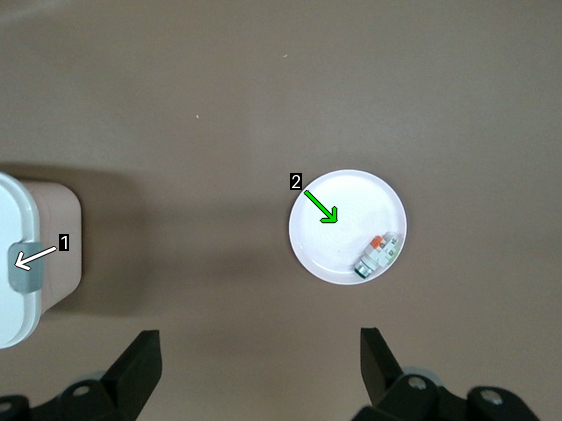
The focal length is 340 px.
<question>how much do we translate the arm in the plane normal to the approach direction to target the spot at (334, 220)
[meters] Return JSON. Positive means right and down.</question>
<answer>{"right_m": 0.097, "down_m": -0.001}</answer>
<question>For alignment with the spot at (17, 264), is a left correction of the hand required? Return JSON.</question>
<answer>{"estimate": true}</answer>
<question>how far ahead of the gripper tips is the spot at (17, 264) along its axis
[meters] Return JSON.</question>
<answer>{"estimate_m": 0.263}</answer>
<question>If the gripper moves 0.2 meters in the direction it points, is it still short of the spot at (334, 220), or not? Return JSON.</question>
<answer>{"estimate": true}</answer>
